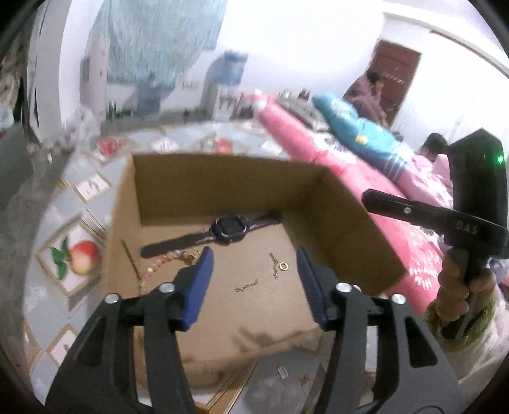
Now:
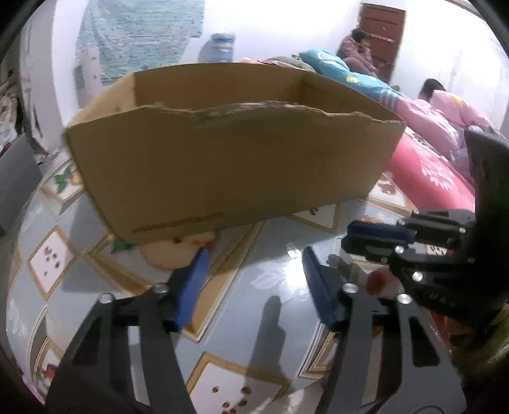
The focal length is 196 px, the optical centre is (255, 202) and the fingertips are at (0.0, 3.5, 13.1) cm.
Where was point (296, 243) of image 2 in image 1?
[286, 367]
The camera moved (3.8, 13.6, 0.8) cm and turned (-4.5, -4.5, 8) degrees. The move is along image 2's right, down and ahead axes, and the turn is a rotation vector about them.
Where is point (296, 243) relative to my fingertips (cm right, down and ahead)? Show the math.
In image 1: (286, 367)
Lens distortion: too large to triangulate
Depth ≈ 17.1 cm
Right of the camera ≈ 3.7 cm
Down from the camera ≈ 3.7 cm
From the fingertips = (right, down, depth) - fingertips = (3.7, 3.7, 17.1) - (0.0, 3.5, 13.1) = (3.7, 0.2, 4.0) cm
Between the fingers? no
